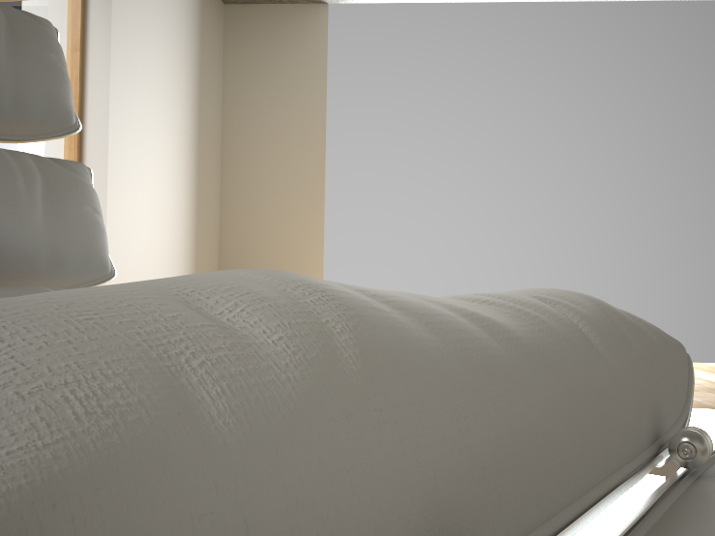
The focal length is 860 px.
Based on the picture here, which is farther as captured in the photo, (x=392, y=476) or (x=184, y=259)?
(x=184, y=259)

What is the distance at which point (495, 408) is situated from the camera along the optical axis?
10.2 inches

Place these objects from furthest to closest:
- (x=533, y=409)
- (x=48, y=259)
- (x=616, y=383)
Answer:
1. (x=48, y=259)
2. (x=616, y=383)
3. (x=533, y=409)

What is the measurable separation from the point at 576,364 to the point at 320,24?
19.5ft

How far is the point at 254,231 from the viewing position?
6.01 meters

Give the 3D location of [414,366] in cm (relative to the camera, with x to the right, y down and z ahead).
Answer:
(2, 3, 23)

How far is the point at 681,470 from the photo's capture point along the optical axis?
45cm

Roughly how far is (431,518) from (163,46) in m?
4.82

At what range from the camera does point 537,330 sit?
1.14 feet

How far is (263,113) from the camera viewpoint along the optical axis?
19.8 feet

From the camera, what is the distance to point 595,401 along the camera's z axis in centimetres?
35

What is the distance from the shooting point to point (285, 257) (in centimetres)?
598

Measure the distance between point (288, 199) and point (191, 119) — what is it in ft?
3.26

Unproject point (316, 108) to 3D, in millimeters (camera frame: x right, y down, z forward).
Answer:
(-283, -1110, 6001)

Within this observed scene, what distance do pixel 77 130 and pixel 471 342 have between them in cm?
70

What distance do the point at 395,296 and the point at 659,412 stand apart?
0.25m

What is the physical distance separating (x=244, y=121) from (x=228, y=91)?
0.79ft

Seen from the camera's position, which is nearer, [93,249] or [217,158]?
[93,249]

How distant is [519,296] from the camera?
1.33 feet

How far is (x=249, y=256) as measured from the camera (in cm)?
600

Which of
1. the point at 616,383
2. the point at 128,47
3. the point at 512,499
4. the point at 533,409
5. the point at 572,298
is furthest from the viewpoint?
the point at 128,47

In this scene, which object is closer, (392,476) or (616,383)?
(392,476)

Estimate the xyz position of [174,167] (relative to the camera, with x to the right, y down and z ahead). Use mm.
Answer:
(-1053, -576, 4959)
